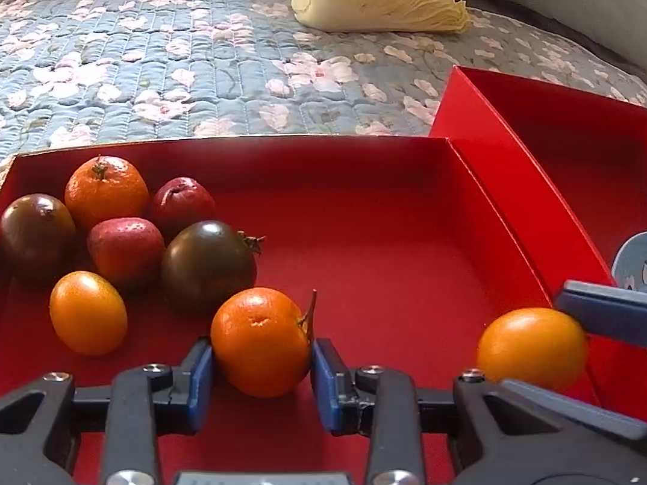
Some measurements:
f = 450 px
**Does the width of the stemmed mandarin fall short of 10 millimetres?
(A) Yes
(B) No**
B

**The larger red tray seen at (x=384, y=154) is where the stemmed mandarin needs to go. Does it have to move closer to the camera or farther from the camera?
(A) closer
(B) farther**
B

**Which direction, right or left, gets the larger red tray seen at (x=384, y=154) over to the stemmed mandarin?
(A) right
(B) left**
B

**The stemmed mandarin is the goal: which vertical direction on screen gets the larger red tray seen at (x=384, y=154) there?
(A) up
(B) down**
B

